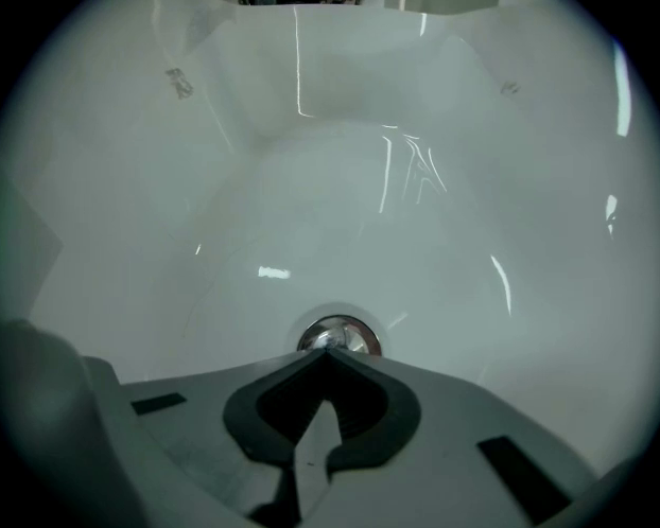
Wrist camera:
> If I'm looking through this camera, how far away is the point at (300, 370)? Measure in mm.
approximately 79 millimetres
> Is the point at (410, 124) farther from the camera than the point at (381, 387), or is it the other way around?
the point at (410, 124)
> What is the true 3D distance from the point at (300, 370) to the point at (381, 387)? Measure in mm.
approximately 44 millimetres
> Report the point-to-point distance between the point at (389, 387) and the point at (410, 124). Measure in mm.
approximately 537 millimetres
> Depth of the point at (389, 387) from the viewer? Measure in mm.
approximately 57 millimetres
